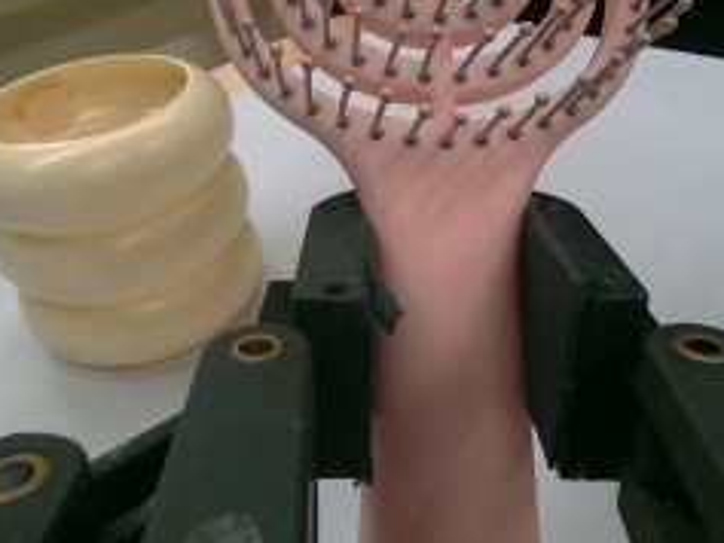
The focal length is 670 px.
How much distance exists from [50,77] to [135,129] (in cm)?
8.0

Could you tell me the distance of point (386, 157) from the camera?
83 millimetres

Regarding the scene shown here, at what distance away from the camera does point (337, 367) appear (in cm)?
7.7

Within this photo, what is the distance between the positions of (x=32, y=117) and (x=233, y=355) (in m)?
0.25

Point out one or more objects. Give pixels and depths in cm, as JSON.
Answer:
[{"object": "handle", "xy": [444, 330], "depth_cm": 9.1}]

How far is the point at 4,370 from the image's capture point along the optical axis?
0.918 feet

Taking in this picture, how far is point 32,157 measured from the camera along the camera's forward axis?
0.710ft

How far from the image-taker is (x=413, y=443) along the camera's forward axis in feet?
0.30

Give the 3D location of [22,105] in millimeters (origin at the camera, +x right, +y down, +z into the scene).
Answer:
(-137, -68, 266)

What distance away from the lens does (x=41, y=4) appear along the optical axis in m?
1.39

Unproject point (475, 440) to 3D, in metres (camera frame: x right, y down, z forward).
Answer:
(0.015, 0.023, 0.090)

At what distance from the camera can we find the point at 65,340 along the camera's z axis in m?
0.26

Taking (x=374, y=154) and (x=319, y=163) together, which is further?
(x=319, y=163)

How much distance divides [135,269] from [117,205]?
28 millimetres

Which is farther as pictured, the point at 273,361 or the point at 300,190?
the point at 300,190

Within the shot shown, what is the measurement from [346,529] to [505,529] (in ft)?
0.43

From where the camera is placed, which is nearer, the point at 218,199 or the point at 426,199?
the point at 426,199

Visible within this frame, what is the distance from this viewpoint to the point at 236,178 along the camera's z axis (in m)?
0.27
